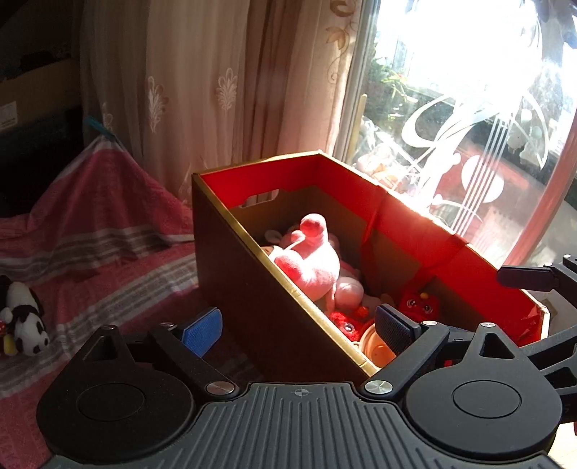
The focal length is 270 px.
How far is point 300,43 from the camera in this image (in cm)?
49.0

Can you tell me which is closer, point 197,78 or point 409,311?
point 409,311

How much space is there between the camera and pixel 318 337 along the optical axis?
21.1 centimetres

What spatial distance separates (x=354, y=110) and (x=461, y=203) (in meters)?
0.435

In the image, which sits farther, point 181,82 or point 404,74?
point 404,74

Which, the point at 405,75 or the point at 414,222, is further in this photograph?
the point at 405,75

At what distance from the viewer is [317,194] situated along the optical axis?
52.4 centimetres

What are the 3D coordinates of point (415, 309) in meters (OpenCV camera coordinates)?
(0.157, 0.088, 0.334)

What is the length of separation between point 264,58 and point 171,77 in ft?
0.927

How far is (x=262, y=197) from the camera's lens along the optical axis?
0.489 m

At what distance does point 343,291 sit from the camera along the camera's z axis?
1.171ft

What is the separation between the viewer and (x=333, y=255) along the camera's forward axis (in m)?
0.361

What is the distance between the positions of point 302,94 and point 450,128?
38.3cm

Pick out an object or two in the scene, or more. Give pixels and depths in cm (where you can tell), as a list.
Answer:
- pink plush (313, 263): 33.8 cm
- window (486, 108)
- red-lined cardboard box (407, 216): 39.4 cm
- red striped blanket (90, 224): 42.9 cm
- small panda plush (25, 319)

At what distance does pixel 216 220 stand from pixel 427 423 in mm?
300

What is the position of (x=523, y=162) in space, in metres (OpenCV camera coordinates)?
(0.519, -0.190, 0.442)

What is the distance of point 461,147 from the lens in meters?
0.565

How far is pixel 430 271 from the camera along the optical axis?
0.376 metres
